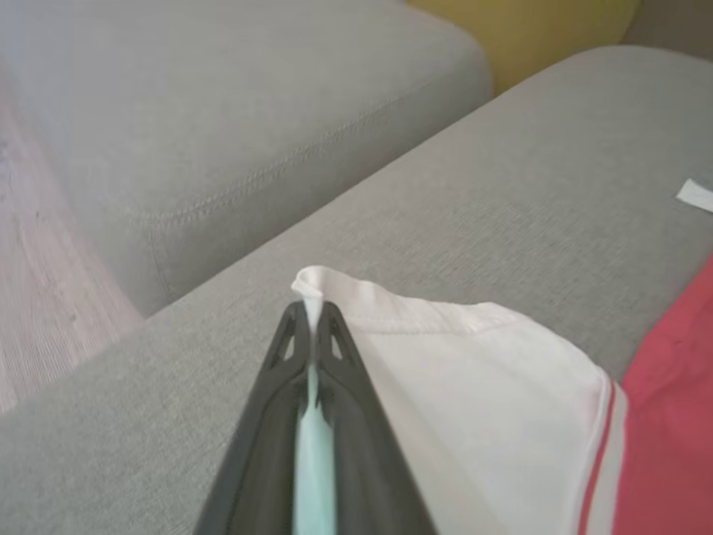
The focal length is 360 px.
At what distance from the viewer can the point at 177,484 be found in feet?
0.496

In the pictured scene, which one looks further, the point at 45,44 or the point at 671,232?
the point at 45,44

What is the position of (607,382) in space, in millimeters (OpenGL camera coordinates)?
(112, -52, -171)

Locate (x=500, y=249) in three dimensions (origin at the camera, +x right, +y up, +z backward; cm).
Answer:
(8.9, 1.1, -23.8)

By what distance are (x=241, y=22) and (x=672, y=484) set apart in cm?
60.0

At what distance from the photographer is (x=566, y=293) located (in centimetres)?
21.5

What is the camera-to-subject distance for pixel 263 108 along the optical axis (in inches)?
14.83

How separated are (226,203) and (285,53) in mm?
222

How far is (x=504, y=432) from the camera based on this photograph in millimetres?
157

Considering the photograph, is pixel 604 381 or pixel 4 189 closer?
pixel 604 381

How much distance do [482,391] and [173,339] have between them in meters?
0.171

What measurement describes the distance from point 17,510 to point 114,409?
0.061m

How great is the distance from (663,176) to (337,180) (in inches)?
10.66

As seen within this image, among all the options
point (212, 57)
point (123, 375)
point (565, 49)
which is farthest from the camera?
point (565, 49)

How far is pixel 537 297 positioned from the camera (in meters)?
0.214

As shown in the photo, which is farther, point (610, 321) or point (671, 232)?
point (671, 232)

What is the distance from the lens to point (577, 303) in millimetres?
211

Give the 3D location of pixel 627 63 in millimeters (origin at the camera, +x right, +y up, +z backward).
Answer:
(299, 226, -433)

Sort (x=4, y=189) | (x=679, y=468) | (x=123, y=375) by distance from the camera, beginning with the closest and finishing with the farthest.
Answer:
(x=679, y=468), (x=123, y=375), (x=4, y=189)

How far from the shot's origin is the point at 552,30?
534 millimetres

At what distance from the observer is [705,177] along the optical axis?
0.940 ft

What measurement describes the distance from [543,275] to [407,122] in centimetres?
28.7

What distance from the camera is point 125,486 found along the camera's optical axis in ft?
0.495
